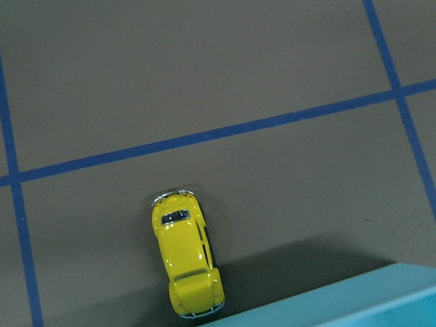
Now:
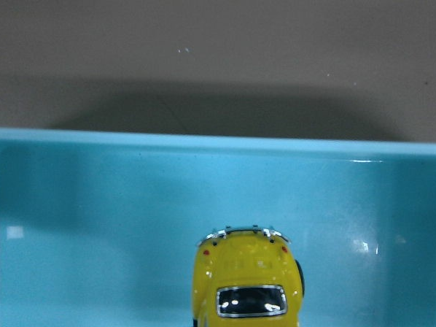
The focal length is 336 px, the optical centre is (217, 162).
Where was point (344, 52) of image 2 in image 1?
[305, 225]
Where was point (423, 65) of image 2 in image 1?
[358, 214]
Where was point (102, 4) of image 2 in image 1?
[141, 251]
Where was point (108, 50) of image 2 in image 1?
[153, 279]
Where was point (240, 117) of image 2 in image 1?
[254, 292]
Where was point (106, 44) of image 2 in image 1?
[151, 276]
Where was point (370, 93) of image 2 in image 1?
[332, 245]
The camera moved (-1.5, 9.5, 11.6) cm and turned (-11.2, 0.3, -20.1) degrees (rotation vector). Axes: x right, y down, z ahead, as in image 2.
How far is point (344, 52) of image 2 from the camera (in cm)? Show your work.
Same point in image 1: (305, 225)
Lens distortion: small
Without the rotation = (305, 225) rotated by (11.2, -0.3, 20.1) degrees = (286, 185)
Shift in y = 185 - 52 = 133 px
Pixels from centre = 185 - 162 = 23 px
Depth = (focal length · move down - pixels from centre · move ahead) / shift = (336 · 9.5 - 23 · 11.6) / 133 = (3192 - 266.8) / 133 = 2925.2 / 133 = 22.0 cm
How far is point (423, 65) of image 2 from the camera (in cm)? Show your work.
Same point in image 1: (358, 214)
Lens distortion: small
Without the rotation = (358, 214) rotated by (11.2, -0.3, 20.1) degrees = (338, 193)
Shift in y = 193 - 65 = 128 px
Pixels from centre = 193 - 162 = 31 px
Depth = (focal length · move down - pixels from centre · move ahead) / shift = (336 · 9.5 - 31 · 11.6) / 128 = (3192 - 359.6) / 128 = 2832.4 / 128 = 22.1 cm
